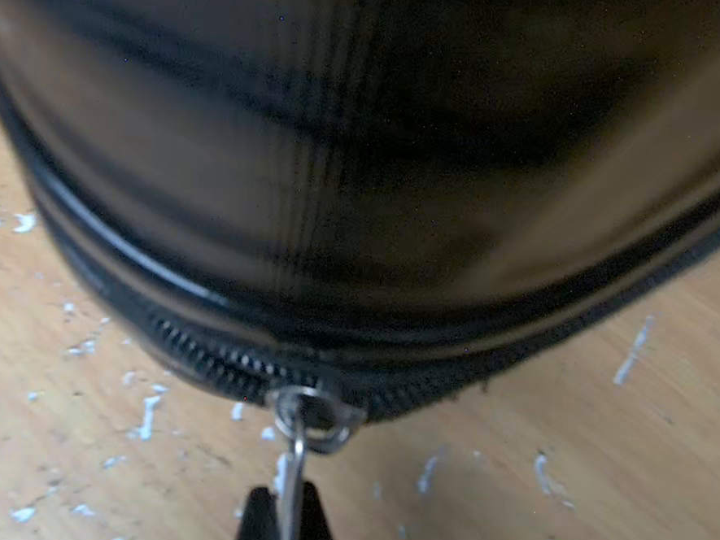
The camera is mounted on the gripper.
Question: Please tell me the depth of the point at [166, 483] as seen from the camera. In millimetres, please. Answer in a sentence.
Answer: Relative to the camera, the point at [166, 483] sits at a depth of 160 mm.

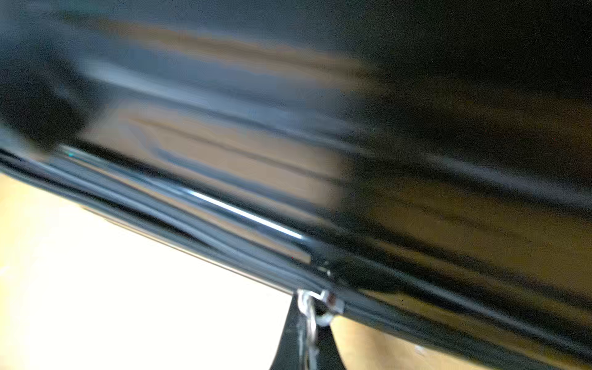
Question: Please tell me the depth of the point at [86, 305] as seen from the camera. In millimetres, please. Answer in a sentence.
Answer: Relative to the camera, the point at [86, 305] sits at a depth of 162 mm.

